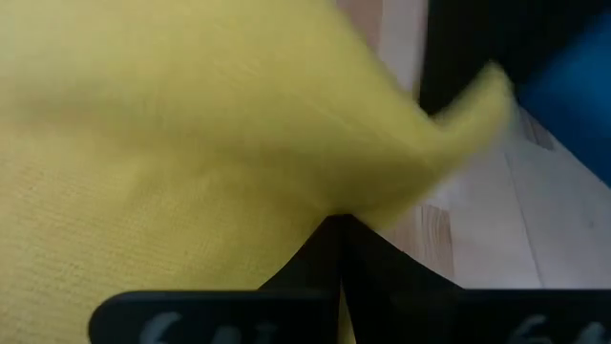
Depth estimate for point 117,161, please. In mm, please. Roughly is fine.
roughly 107 mm
Depth estimate for point 549,169, please. In mm, please. Roughly is fine.
roughly 179 mm
Depth estimate for point 127,161, please. In mm, please. Roughly is fine.
roughly 108 mm
Depth estimate for point 126,228, please. In mm, please. Roughly is fine.
roughly 96 mm
Depth estimate for point 307,252, please. In mm, please. Roughly is fine.
roughly 75 mm
